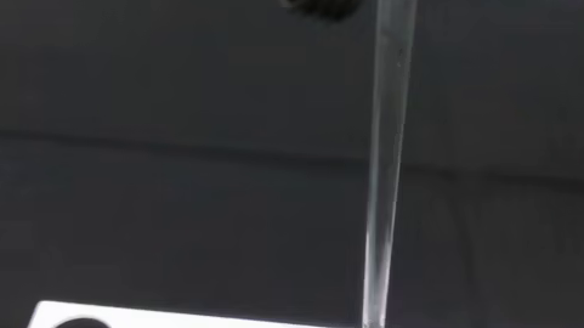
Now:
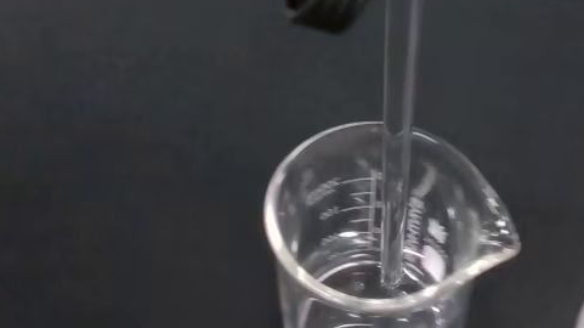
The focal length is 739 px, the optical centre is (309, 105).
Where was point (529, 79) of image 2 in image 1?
[37, 221]
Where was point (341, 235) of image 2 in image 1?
out of view
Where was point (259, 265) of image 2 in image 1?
out of view
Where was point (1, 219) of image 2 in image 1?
out of view
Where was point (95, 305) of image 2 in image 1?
out of view
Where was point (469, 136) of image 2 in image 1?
out of view
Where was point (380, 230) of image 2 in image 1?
out of view
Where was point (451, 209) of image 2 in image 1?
out of view
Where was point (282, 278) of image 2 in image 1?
out of view
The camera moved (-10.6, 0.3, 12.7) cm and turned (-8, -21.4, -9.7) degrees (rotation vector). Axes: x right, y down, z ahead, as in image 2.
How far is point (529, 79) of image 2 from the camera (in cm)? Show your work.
Match in image 1: (37, 221)
Lens distortion: small
With the camera's turn undone = (37, 221) rotated by (8, 21.4, 9.7) degrees = (319, 91)
Disparity in x = 319 - 529 = -210 px
Pixels from centre = 319 - 309 = 10 px
Depth = (focal length * move right - pixels from centre * move ahead) / disparity = (739 * (-10.6) - 10 * 12.7) / (-210) = (-7833.4 - 127) / (-210) = -7960.4 / (-210) = 37.9 cm
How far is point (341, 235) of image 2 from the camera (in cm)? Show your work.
Match in image 1: out of view, so can't triangulate
Estimated depth ~ 28.1 cm
